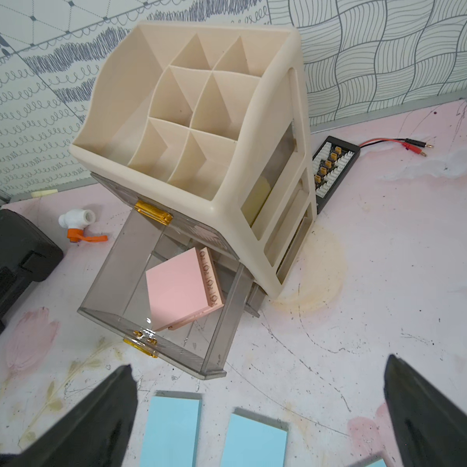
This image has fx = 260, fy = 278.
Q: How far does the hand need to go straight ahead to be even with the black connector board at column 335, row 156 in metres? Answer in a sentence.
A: It's 0.421 metres.
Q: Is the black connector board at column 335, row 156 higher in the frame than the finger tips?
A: Yes.
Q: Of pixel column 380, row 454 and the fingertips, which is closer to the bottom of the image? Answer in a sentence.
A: Pixel column 380, row 454 is nearer the bottom of the image than the fingertips.
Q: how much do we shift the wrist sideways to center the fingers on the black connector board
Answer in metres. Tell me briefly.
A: Roughly 0.139 metres right for the black connector board.
